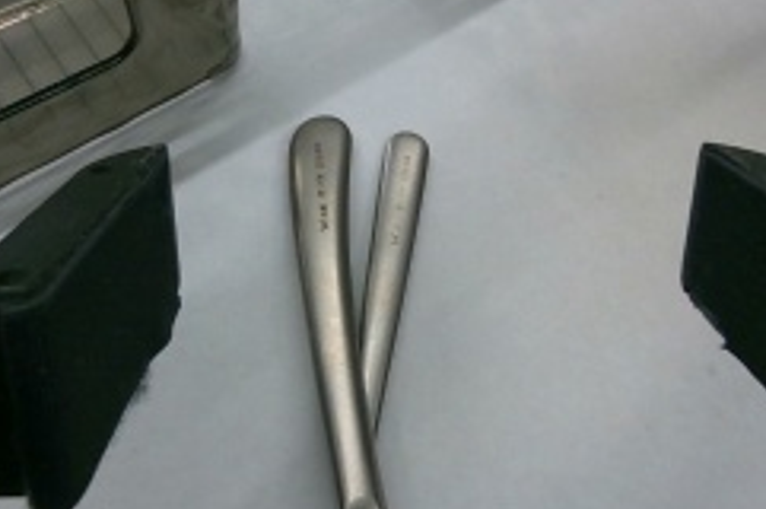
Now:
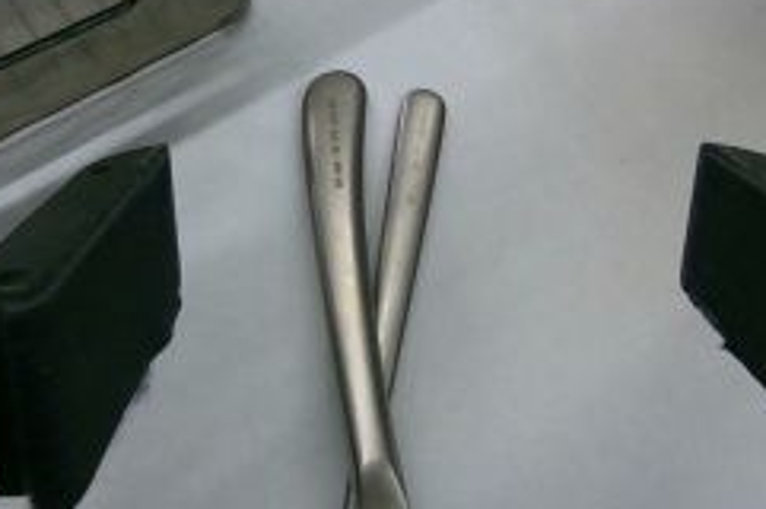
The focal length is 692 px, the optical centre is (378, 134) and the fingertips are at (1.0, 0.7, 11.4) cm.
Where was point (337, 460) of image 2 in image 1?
[324, 497]
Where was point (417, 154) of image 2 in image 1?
[401, 195]
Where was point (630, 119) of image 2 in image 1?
[611, 156]
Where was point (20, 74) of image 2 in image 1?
[17, 126]
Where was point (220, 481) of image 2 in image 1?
out of view
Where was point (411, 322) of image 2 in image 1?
[396, 360]
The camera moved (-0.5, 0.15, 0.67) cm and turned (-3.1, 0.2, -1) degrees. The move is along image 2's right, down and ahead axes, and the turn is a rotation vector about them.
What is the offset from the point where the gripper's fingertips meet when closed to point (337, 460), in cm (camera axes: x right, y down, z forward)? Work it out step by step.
Match in image 1: (324, 497)
Lens distortion: small
Without the rotation = (324, 497) rotated by (3.1, -0.2, 1) degrees = (317, 450)
Parallax in x = 317 - 337 = -20 px
Pixels from centre = 317 - 378 = -61 px
Depth = (focal length * move right - pixels from centre * move ahead) / parallax = (692 * (-0.5) - (-61) * 0.67) / (-20) = (-346 - (-40.87)) / (-20) = -305.13 / (-20) = 15.3 cm
Right of the camera = (x - centre x) * depth / focal length = (337 - 378) * 15.3 / 692 = -0.9 cm
Down from the camera = (y - centre y) * depth / focal length = (460 - 134) * 15.3 / 692 = 7.2 cm
From the fingertips = (right, down, depth) - fingertips = (-0.9, 7.2, 15.3) - (1.0, 0.7, 11.4) = (-1.9, 6.5, 3.9) cm
Between the fingers? no
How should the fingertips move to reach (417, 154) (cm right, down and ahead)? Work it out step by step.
Match in image 1: (401, 195)
Lens distortion: small
Without the rotation = (401, 195) rotated by (3.1, -0.2, 1) degrees = (398, 158)
Parallax in x = 398 - 417 = -19 px
Pixels from centre = 398 - 378 = 20 px
Depth = (focal length * move right - pixels from centre * move ahead) / parallax = (692 * (-0.5) - 20 * 0.67) / (-19) = (-346 - 13.4) / (-19) = -359.4 / (-19) = 18.9 cm
Right of the camera = (x - centre x) * depth / focal length = (417 - 378) * 18.9 / 692 = 1.1 cm
Down from the camera = (y - centre y) * depth / focal length = (154 - 134) * 18.9 / 692 = 0.5 cm
From the fingertips = (right, down, depth) - fingertips = (1.1, 0.5, 18.9) - (1.0, 0.7, 11.4) = (0.1, -0.2, 7.5) cm
Between the fingers? no
